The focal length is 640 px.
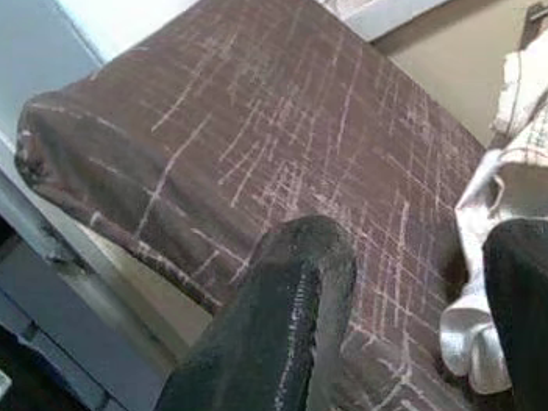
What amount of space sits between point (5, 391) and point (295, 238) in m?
0.52

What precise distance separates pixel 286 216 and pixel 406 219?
0.433 feet

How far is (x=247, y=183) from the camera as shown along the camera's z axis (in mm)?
397

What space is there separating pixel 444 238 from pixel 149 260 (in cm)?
25.1

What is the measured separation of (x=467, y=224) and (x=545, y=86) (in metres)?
0.11

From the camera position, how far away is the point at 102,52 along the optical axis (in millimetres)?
465

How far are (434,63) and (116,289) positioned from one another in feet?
1.23

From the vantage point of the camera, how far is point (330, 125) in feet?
1.64

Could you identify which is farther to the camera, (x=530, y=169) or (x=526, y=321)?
(x=530, y=169)

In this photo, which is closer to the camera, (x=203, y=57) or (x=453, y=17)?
(x=203, y=57)

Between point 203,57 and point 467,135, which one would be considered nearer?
point 203,57

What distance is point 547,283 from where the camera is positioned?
0.237 ft

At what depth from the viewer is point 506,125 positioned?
0.41 metres

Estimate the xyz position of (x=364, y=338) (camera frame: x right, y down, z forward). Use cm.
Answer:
(5.3, 7.8, 36.5)

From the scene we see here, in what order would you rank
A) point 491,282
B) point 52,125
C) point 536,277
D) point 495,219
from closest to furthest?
point 536,277 → point 491,282 → point 52,125 → point 495,219

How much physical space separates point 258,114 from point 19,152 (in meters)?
0.16

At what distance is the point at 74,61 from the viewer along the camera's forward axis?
1.554 feet

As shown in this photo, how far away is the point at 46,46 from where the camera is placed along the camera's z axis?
473 millimetres

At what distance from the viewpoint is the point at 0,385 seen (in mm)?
533

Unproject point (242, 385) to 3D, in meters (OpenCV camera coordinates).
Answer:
(-0.003, 0.017, 0.062)

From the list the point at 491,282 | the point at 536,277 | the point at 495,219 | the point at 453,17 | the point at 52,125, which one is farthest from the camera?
the point at 453,17

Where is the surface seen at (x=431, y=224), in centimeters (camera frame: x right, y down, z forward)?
(13.0, 1.7, 50.7)

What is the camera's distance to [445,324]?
0.36 meters
